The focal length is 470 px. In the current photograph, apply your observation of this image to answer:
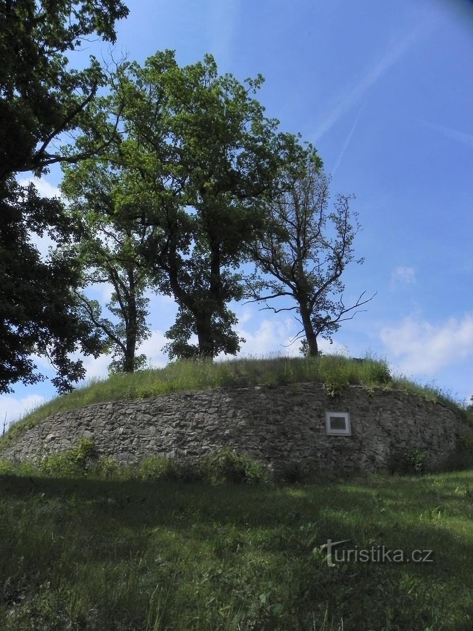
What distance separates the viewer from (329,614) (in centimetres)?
451

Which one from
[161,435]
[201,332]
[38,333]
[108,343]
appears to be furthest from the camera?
[108,343]

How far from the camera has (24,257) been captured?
38.5ft

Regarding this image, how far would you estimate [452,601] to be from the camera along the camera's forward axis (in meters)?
4.73

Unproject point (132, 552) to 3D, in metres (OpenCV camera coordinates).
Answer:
(-1.24, 2.82, 5.63)

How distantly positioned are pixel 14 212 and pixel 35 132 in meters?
2.16

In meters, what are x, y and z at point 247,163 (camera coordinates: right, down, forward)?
(0.56, -7.74, 24.12)

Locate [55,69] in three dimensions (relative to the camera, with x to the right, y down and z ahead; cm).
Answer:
(-531, -720, 1381)

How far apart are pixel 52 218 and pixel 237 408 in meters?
7.53

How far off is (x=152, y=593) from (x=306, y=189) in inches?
1020

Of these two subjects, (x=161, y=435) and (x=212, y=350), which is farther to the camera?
(x=212, y=350)

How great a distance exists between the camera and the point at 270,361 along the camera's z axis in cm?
1639

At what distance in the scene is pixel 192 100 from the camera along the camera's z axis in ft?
78.5

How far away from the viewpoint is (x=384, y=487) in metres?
11.0

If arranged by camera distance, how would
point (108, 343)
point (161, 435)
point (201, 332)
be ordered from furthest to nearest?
point (108, 343) → point (201, 332) → point (161, 435)

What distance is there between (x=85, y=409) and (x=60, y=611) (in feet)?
41.3

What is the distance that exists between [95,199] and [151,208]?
21.8 ft

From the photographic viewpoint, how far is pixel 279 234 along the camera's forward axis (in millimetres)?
23656

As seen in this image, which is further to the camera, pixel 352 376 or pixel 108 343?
pixel 108 343

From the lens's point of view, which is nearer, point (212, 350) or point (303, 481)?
point (303, 481)

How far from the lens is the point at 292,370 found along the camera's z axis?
15133mm

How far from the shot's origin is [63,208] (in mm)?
13594

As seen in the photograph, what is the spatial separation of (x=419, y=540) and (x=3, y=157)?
12223mm
